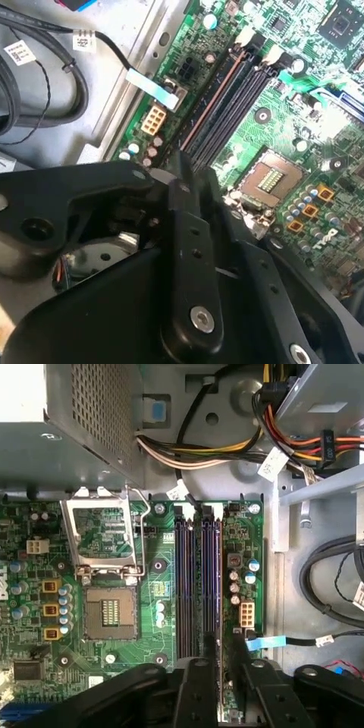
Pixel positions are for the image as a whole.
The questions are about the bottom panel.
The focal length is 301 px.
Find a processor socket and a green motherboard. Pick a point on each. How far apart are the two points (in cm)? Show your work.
Processor socket: pixel (110, 610), depth ~ 23.3 cm
Green motherboard: pixel (27, 591), depth ~ 23.2 cm
Difference in the image plane ~ 6.6 cm
Depth difference = 23.3 - 23.2 = 0.1 cm
Total distance = sqrt(difference in the image plane**2 + depth difference**2) = sqrt(6.6**2 + 0.1**2) = 6.6 cm
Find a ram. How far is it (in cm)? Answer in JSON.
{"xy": [218, 591], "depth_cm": 21.5}
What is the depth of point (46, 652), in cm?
23.3
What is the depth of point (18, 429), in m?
0.092
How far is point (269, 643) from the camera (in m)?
0.220
